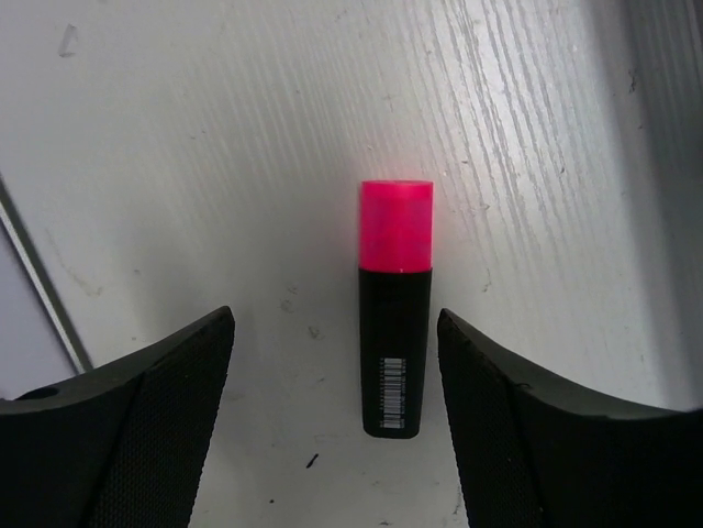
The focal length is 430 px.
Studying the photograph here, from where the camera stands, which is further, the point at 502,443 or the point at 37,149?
the point at 37,149

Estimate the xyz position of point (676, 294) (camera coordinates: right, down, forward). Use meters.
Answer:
(0.125, 0.009, 0.163)

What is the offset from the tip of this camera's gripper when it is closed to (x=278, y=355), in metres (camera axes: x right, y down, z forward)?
(-0.026, 0.021, 0.038)

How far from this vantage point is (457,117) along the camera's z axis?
0.516 ft

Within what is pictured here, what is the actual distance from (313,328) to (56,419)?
0.12 metres

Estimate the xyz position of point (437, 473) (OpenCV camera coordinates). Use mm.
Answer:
(39, 91, 193)

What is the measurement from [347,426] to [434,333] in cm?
5.8

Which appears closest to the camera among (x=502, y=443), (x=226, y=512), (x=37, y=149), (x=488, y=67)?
(x=502, y=443)

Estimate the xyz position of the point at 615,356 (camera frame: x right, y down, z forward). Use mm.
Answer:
(106, 35, 172)

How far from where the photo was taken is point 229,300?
0.18 m

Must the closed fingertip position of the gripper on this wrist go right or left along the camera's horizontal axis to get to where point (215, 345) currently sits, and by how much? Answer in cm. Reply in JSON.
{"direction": "left", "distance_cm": 3.5}

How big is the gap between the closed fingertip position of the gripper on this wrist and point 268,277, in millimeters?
44

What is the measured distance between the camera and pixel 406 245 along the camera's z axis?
0.15 meters

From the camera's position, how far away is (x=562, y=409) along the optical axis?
0.07 meters

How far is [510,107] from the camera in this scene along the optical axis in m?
0.15

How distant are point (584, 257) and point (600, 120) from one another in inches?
1.98

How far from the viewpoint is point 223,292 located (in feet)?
0.60

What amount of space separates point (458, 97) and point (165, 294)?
14.4 cm

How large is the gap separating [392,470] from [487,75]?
0.553 ft

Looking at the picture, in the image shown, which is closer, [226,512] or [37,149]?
[37,149]

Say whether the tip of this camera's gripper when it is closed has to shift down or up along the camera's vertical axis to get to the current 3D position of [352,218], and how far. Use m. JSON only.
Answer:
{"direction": "up", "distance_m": 0.037}

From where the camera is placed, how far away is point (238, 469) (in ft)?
0.67

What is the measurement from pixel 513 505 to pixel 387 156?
4.78 inches

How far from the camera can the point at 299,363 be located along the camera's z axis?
0.19 metres

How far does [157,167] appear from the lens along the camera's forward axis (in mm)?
174

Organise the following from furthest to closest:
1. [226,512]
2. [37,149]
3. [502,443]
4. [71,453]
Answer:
1. [226,512]
2. [37,149]
3. [502,443]
4. [71,453]

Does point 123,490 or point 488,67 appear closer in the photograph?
point 123,490
